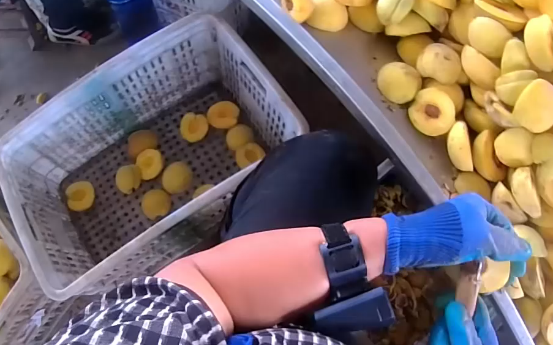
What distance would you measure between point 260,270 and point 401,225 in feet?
0.433

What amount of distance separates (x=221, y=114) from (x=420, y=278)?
587mm

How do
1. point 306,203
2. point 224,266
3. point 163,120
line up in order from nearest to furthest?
point 224,266, point 306,203, point 163,120

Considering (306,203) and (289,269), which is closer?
(289,269)

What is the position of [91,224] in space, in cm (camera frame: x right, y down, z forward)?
(-44.3, 10.9, 82.5)

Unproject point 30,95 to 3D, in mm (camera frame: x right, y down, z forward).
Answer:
(-725, -273, 948)

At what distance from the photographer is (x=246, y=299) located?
12.30 inches

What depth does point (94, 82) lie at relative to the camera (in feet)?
2.184

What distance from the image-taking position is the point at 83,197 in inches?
31.90

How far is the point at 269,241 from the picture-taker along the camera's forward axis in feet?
1.070

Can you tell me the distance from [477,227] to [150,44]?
25.74 inches

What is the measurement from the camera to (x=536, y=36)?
36.8 centimetres

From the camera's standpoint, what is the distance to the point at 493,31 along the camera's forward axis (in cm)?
41.3

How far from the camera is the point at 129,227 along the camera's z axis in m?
0.837

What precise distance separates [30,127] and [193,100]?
42.1 centimetres

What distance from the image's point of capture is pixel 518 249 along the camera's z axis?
29.4 cm

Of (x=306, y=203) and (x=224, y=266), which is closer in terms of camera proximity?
(x=224, y=266)

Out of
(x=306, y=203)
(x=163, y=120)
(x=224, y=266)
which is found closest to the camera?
(x=224, y=266)

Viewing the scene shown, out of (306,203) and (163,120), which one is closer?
(306,203)

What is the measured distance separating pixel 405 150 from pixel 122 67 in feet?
1.806

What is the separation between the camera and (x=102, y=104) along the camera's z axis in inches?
28.92

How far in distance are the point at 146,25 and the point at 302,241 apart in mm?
908

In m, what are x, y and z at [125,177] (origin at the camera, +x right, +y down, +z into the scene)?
(-0.351, 0.001, 0.834)
